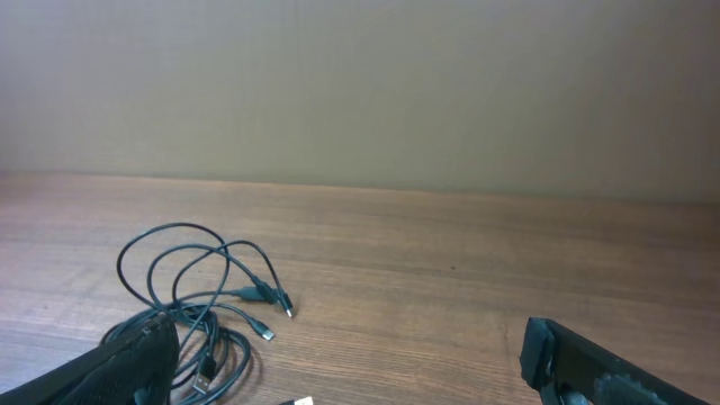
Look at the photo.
Input: How far do the fingertips need to slide left or right to match up with the small plug connector at 206,367 in centimeters? Reply in plain English.
Output: 12.0 cm left, more or less.
Input: Find the gripper-frame vertical offset from the pointing axis to the small plug connector at 206,367. Report lengths in centimeters. Reply in plain English.
Output: 16.9 cm down.
Input: Robot self-check: advance 30 cm in gripper direction; still short of the small plug connector at 206,367? Yes or no?
Output: no
